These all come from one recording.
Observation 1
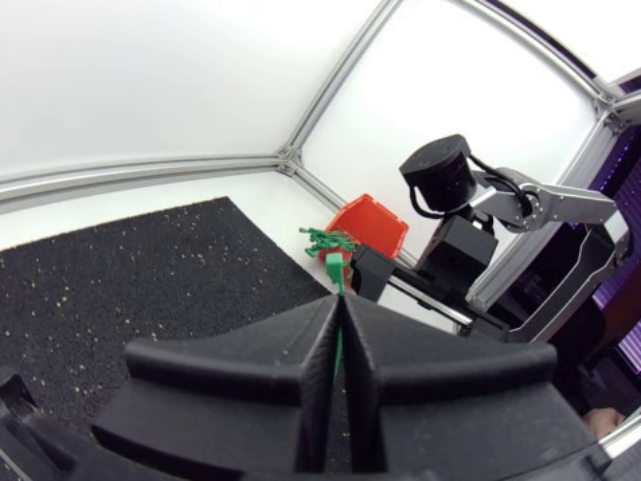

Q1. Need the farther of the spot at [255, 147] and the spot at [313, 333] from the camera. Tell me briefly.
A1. The spot at [255, 147], I'd say.

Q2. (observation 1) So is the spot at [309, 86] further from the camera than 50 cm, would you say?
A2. Yep.

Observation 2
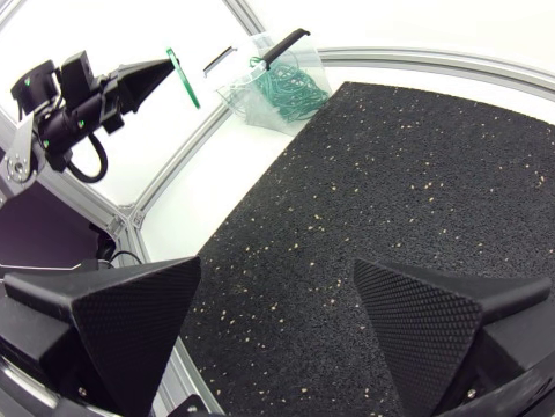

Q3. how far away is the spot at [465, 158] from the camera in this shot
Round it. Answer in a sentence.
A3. Its depth is about 28 cm.

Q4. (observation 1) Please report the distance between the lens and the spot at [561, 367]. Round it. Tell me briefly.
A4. About 104 cm.

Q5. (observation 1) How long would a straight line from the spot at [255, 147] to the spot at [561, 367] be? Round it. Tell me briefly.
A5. 162 cm

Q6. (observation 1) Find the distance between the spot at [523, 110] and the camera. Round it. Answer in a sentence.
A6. I'd say 63 cm.

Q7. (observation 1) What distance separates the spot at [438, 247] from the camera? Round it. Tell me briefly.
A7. Depth: 22 cm.

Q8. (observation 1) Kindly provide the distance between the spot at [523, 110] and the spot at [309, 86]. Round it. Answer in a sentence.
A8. My estimate is 61 cm.

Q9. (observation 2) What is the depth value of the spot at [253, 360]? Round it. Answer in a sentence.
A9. The camera is 30 cm from the spot at [253, 360].

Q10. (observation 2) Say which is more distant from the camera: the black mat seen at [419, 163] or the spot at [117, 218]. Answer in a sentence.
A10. The spot at [117, 218] is further.

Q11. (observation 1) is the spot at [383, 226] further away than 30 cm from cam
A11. Yep.

